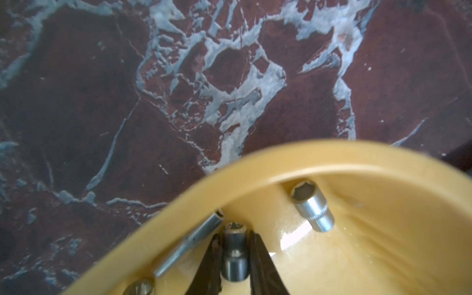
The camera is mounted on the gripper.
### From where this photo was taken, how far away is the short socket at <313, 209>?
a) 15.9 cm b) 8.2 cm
b

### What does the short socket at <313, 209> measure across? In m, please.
0.015 m

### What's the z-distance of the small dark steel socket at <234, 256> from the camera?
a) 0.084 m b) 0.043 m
a

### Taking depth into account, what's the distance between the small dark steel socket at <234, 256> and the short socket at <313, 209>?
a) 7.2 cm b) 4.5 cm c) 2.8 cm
b

